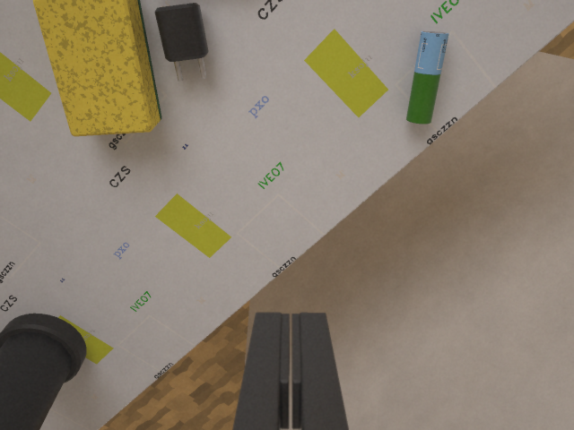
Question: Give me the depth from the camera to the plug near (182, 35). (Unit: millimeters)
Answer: 327 millimeters

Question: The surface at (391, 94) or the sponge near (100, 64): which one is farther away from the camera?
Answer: the surface at (391, 94)

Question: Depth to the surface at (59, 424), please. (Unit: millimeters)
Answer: 549 millimeters

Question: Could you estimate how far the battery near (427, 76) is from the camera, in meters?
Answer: 0.348 meters

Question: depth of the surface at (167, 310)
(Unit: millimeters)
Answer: 473 millimeters

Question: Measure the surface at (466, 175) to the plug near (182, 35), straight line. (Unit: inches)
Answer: 25.9 inches

